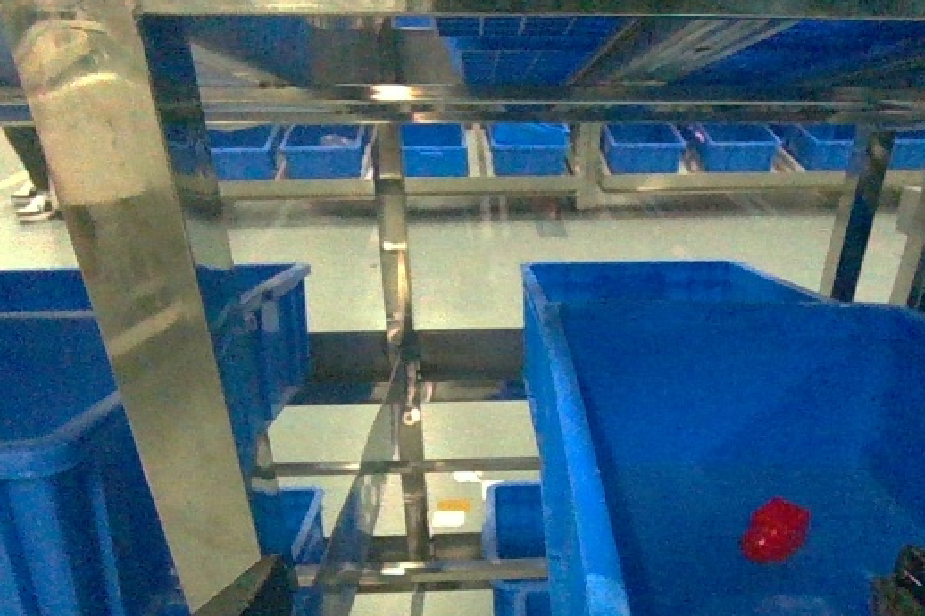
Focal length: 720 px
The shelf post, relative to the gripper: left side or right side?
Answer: left
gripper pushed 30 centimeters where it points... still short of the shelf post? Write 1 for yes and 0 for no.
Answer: 0
